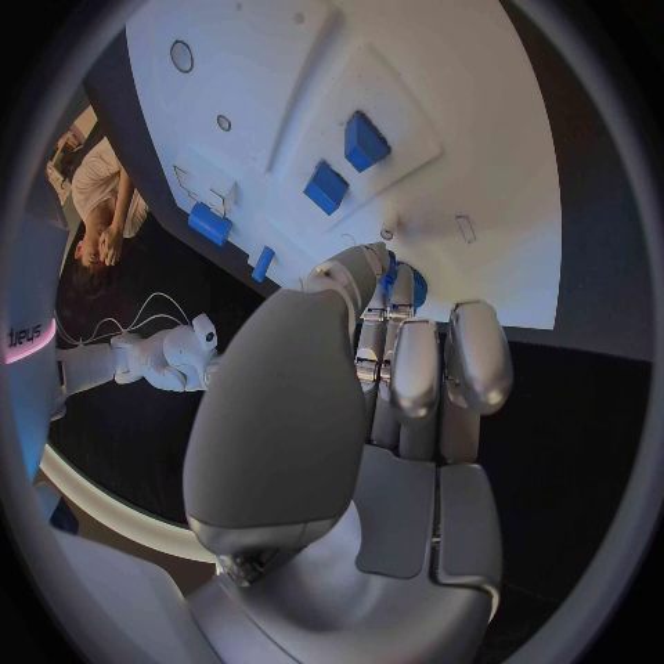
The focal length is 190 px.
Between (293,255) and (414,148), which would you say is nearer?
(414,148)

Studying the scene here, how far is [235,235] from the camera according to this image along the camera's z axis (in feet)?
0.869

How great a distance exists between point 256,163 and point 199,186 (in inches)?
3.43

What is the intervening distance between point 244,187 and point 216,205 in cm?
3.8

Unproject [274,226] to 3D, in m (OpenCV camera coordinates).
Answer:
(-0.069, -0.097, 0.197)

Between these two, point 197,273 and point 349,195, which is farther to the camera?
point 197,273

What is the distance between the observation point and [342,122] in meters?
0.070

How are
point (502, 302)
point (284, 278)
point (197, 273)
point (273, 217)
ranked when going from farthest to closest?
point (197, 273) → point (284, 278) → point (273, 217) → point (502, 302)

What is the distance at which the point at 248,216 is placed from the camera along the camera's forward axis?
0.201 m

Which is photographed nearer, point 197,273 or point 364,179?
point 364,179

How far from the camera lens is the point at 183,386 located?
292mm

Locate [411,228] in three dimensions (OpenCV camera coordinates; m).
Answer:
(0.054, -0.058, 0.119)

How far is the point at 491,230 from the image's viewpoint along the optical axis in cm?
8.3

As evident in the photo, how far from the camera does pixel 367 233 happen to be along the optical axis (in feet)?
0.475

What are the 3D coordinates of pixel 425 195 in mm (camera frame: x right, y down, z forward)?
(53, -64, 92)

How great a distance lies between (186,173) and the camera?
4.90 inches

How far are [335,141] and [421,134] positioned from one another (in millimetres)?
44

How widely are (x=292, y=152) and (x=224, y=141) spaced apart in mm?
59

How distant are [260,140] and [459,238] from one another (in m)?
0.141

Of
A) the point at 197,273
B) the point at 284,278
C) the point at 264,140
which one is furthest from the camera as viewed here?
the point at 197,273

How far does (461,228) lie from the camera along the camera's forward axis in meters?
0.097

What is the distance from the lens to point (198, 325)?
11.61 inches

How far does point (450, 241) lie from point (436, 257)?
2.1 cm
